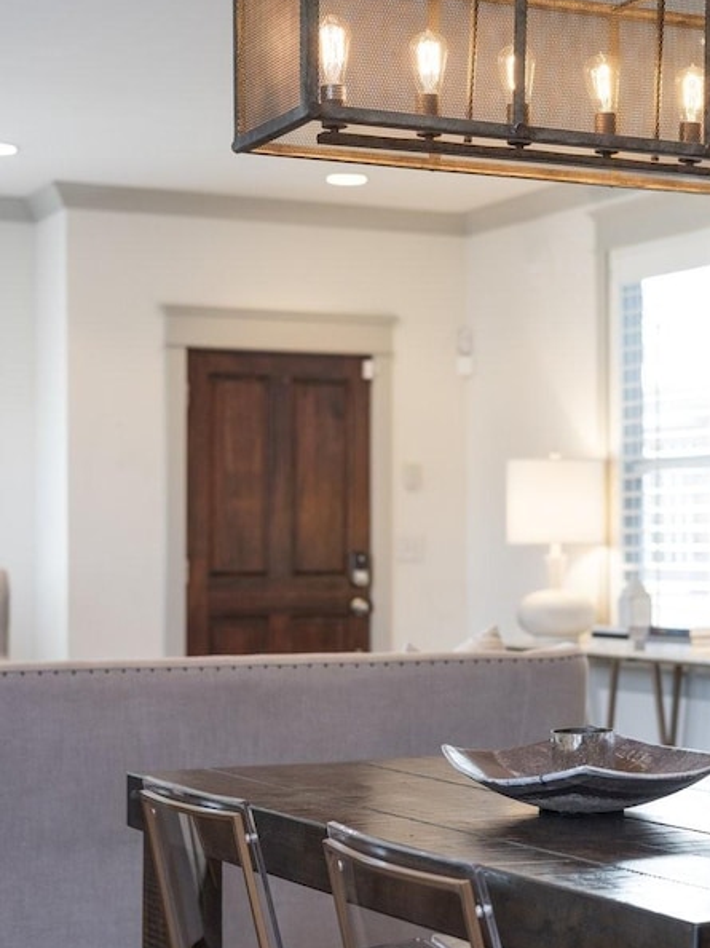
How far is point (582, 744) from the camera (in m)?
3.195
